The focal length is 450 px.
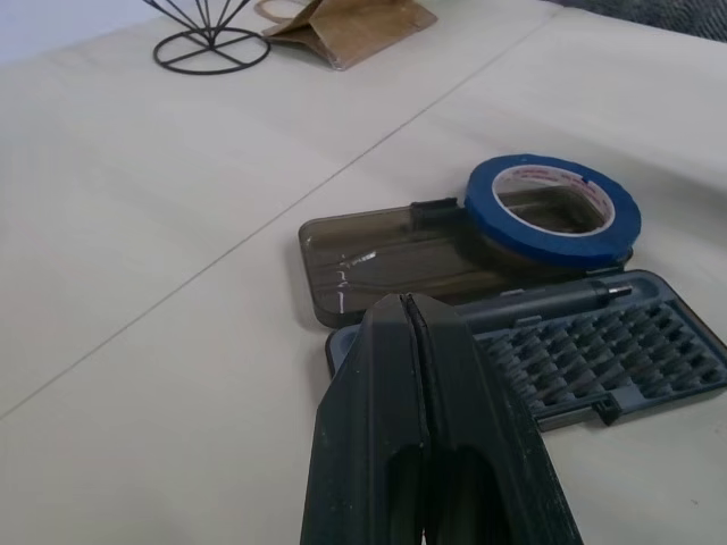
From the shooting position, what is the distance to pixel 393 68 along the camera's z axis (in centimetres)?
49.8

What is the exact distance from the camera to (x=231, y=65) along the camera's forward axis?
0.491 meters

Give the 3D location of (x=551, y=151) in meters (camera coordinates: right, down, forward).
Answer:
(0.164, -0.108, 0.386)

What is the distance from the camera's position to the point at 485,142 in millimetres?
394

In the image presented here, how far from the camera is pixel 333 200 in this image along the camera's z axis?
33.2cm

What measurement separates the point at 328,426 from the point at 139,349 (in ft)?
0.681

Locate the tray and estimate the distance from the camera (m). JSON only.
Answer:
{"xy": [603, 359], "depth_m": 0.228}

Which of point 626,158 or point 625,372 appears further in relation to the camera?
point 626,158

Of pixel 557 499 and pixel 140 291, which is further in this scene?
pixel 140 291

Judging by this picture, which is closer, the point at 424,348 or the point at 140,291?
the point at 424,348

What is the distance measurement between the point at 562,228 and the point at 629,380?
11.9 centimetres

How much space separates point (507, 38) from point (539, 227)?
409mm

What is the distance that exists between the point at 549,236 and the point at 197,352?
0.218 metres

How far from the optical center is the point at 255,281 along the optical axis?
27.4 centimetres

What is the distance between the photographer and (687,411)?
222 mm

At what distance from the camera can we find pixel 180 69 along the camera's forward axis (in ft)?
1.563

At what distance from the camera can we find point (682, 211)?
13.09 inches

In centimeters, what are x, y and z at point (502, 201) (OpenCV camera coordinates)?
(10.0, -5.3, 31.9)
